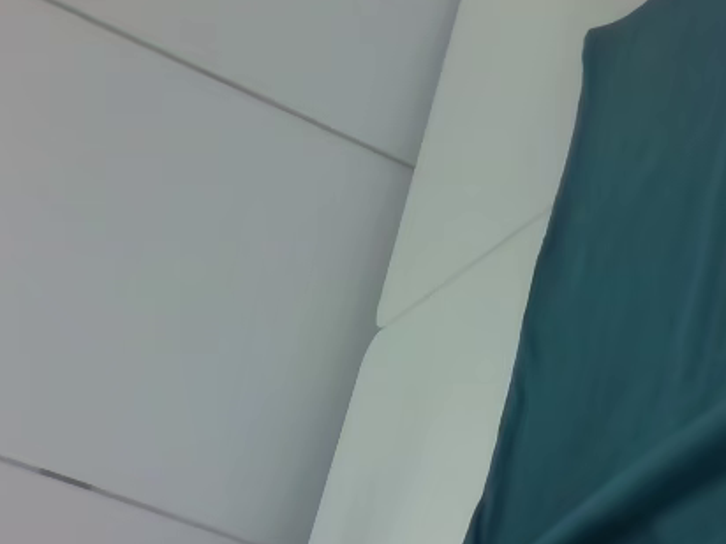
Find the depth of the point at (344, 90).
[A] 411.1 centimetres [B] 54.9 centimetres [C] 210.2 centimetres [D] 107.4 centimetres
[D]
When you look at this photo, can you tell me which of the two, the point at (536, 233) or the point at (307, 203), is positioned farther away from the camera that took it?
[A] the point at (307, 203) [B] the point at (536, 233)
[A]
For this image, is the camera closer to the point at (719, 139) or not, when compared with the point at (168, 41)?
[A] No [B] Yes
[B]
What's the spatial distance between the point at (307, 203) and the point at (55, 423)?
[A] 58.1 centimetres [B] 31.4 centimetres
[B]
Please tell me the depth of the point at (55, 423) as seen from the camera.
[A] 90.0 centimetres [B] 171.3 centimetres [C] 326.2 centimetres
[A]
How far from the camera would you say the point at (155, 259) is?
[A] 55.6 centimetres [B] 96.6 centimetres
[B]
